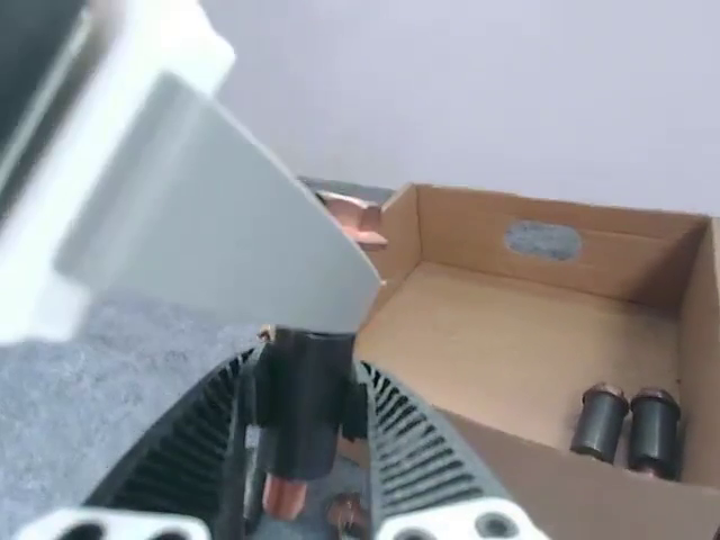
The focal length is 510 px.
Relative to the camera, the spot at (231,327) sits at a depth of 0.384 m.
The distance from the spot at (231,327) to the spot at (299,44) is 0.284 m.
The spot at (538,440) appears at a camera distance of 0.251 m.
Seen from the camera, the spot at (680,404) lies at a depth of 0.259 m.
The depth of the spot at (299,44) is 0.489 m.
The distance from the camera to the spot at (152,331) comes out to 0.388 m.
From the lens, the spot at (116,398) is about 0.324 m away.
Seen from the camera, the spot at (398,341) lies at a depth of 0.321 m.
